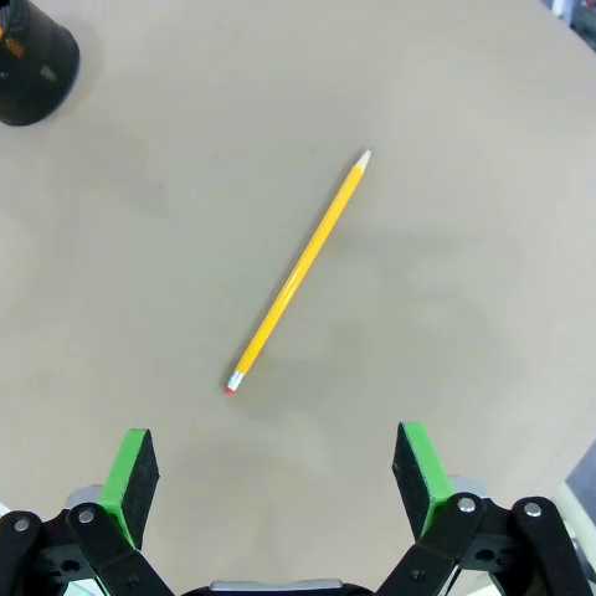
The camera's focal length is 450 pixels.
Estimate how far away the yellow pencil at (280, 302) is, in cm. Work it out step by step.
True size ≈ 18.2 cm
Endpoints: (227, 394), (369, 152)
Apparent size = √((369 - 227)² + (394 - 152)²) = 281 px
Distance from the camera = focal length · true size / apparent size = 450 · 18.2 / 281 = 29.1 cm
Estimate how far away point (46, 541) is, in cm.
8.7
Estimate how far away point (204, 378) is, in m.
0.300
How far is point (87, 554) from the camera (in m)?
0.082
